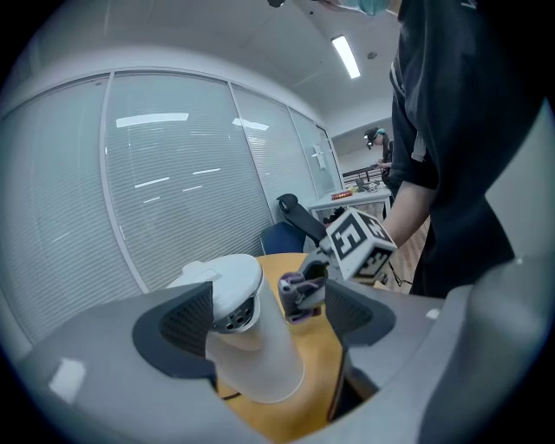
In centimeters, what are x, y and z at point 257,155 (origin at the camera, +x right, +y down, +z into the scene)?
(-19.1, -62.7, 118.4)

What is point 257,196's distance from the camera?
1138 millimetres

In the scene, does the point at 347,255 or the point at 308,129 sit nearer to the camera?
the point at 347,255

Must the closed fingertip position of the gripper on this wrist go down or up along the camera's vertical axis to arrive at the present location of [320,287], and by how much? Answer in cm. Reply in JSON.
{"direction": "down", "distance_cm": 6.2}

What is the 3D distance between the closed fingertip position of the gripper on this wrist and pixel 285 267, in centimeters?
49.7

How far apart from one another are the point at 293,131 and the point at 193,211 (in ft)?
6.131

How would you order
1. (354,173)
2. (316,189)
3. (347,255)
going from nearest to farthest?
(347,255) → (316,189) → (354,173)

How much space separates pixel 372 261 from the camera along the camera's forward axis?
0.452ft

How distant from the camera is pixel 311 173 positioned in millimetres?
2040

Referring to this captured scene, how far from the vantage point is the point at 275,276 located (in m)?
0.534

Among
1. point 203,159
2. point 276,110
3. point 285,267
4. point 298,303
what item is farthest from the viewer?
point 276,110

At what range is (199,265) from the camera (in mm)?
178

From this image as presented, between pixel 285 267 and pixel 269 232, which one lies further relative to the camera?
pixel 269 232

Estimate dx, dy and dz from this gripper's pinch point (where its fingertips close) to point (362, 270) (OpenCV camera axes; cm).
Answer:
(9.9, 0.9, 3.0)

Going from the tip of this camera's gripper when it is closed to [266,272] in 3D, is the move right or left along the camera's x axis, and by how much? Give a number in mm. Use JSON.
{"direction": "left", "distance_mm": 56}

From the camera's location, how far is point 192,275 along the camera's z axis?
5.95 inches

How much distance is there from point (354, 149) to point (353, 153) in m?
0.106

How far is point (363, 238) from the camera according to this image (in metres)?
0.138

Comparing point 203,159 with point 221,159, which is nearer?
point 203,159

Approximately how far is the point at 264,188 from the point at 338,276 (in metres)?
1.116

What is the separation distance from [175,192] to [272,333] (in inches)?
34.03

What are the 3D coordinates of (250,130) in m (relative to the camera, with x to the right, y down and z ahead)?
(-0.267, -0.900, 1.146)

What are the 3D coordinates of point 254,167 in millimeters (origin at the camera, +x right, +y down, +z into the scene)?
(-206, -484, 1147)

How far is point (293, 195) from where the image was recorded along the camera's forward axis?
54.13 inches

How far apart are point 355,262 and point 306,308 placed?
0.416 feet

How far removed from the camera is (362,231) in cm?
14.2

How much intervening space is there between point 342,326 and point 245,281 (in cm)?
8.8
